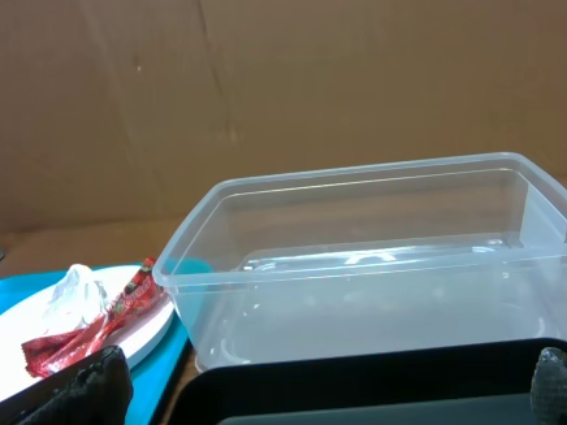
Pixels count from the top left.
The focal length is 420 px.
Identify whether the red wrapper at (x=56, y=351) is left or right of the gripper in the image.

left

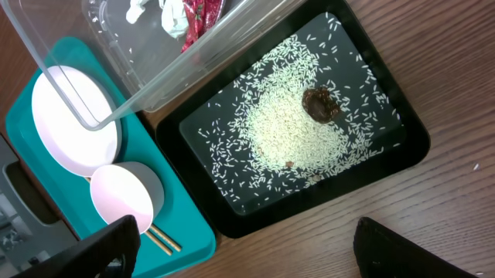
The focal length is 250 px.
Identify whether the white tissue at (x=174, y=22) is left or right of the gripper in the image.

left

